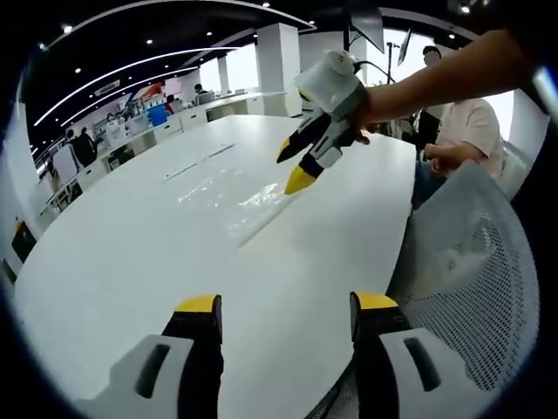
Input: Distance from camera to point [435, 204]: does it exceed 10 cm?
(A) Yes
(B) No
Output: A
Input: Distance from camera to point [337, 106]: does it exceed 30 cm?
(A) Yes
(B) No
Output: B
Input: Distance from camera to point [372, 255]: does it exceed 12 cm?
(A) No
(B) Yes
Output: B
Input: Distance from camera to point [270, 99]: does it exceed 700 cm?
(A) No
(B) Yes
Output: A
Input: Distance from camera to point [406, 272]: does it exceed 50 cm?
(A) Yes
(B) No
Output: B
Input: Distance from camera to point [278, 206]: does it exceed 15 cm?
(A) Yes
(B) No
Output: A
